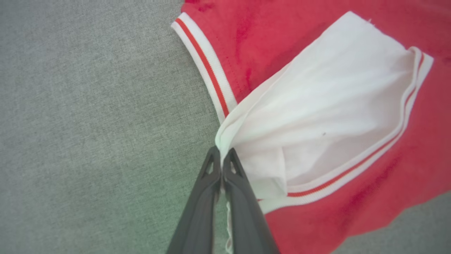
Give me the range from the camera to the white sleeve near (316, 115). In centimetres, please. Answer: 10.9 centimetres.
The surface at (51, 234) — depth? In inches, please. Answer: 4.9 inches.
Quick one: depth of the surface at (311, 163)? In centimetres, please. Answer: 11.1 centimetres.
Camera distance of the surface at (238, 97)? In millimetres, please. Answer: 114 millimetres.
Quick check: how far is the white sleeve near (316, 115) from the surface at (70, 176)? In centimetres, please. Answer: 18.2 centimetres.
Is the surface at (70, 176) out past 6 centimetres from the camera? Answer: Yes.
